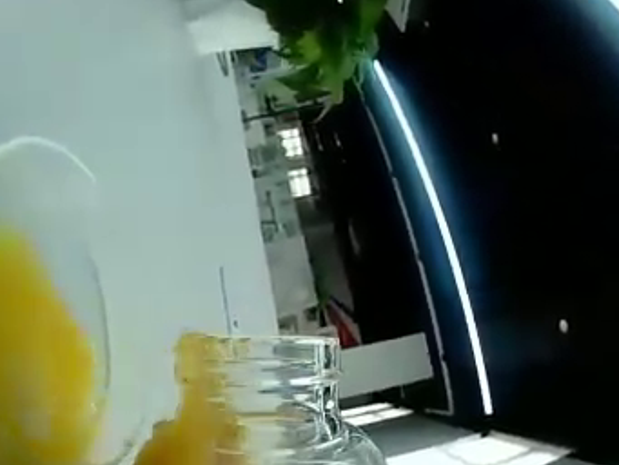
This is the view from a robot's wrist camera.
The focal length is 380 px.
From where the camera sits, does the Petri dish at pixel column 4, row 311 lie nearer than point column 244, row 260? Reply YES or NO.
YES

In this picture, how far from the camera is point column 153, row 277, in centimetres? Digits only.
20.4

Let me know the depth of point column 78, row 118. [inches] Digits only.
5.8

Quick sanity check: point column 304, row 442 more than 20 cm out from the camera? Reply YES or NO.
NO

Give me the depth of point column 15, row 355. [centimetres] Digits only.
7.7

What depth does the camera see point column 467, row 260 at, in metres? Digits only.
3.742

